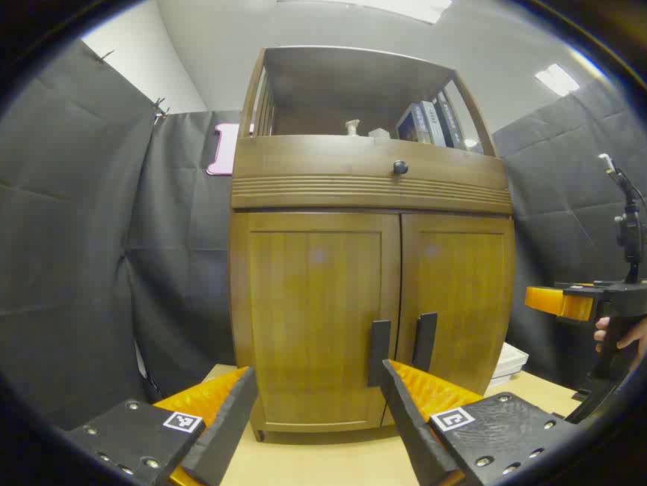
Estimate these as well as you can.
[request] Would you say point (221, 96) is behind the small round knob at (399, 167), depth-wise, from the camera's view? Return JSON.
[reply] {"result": true}
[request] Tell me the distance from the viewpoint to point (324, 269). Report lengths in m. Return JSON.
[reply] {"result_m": 0.409}
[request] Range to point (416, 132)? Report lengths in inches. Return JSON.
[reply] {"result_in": 22.6}
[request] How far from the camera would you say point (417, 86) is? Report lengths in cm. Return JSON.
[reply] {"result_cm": 62.3}
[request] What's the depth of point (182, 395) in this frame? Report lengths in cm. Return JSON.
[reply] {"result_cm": 8.6}
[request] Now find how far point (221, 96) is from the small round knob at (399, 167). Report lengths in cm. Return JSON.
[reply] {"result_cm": 242.6}
